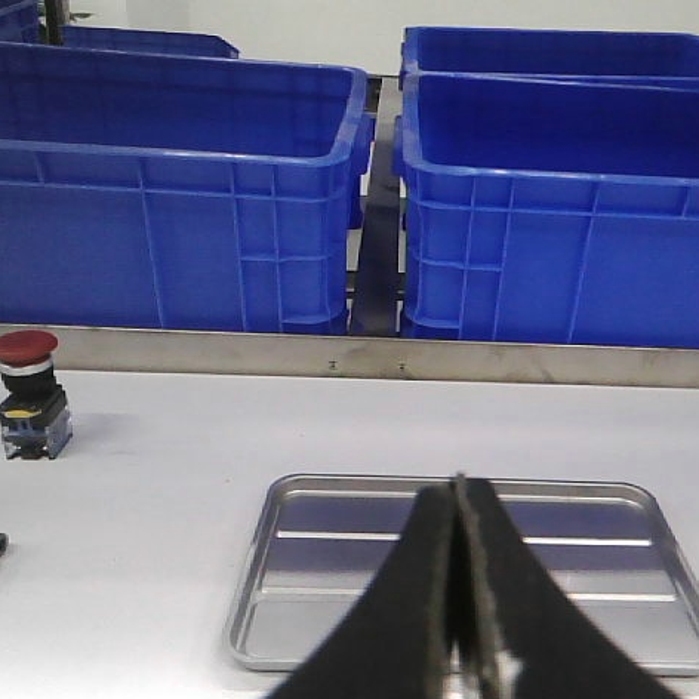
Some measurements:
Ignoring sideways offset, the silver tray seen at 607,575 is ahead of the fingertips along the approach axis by 23.1 cm.
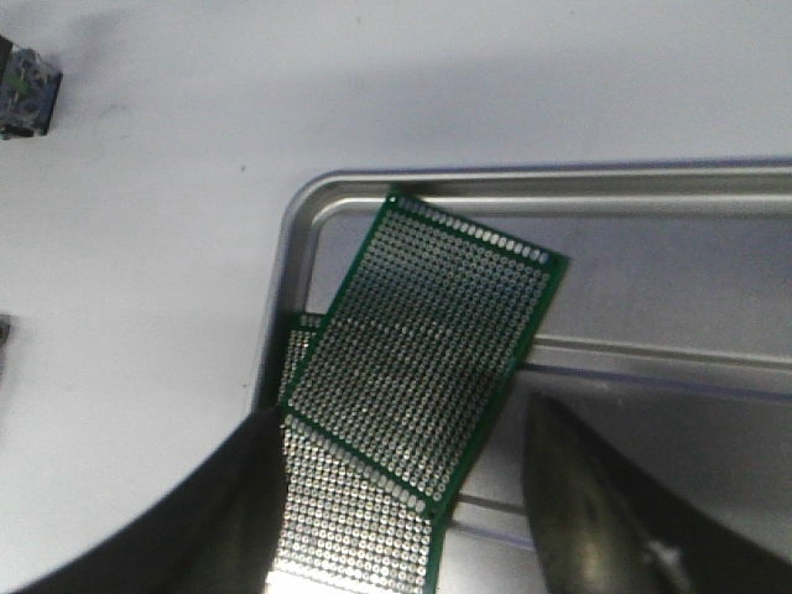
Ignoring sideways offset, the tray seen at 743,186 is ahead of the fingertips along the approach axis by 6.2 cm.
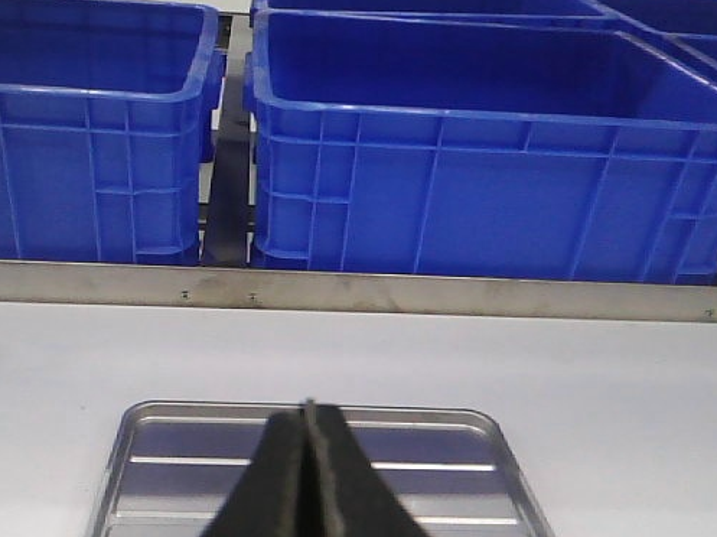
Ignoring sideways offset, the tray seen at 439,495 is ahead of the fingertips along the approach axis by 23.4 cm.
